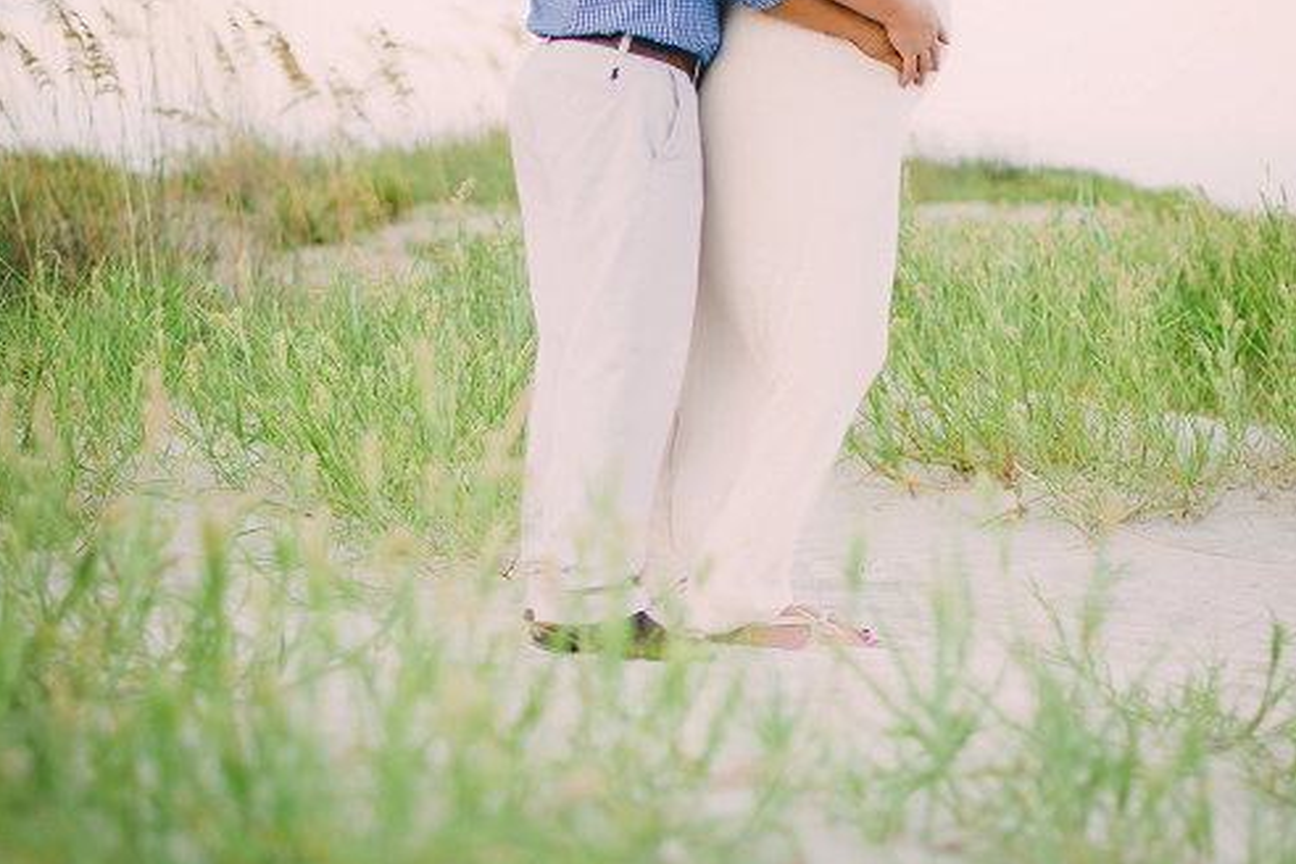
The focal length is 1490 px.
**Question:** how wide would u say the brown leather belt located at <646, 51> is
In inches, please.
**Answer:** about 1.2 inches

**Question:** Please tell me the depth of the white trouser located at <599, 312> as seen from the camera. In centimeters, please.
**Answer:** about 239.6 centimeters

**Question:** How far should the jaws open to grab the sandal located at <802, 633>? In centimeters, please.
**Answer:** about 8.4 centimeters

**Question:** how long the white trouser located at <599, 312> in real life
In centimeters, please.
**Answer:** about 91.4 centimeters

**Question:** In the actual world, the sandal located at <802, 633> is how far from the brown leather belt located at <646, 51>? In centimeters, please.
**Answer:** about 99.3 centimeters

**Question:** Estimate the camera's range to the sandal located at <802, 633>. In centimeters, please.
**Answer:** about 261.5 centimeters

